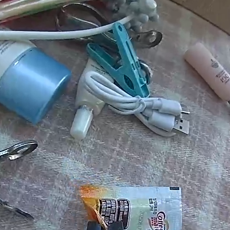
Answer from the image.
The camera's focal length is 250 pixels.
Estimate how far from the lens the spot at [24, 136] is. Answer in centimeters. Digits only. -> 15.5
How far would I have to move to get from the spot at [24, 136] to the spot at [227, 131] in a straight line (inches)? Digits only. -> 6.6
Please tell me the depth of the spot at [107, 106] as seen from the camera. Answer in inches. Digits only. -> 7.2
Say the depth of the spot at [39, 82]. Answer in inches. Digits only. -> 5.7
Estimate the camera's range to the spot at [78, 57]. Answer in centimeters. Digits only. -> 19.5
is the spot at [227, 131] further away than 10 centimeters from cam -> Yes.
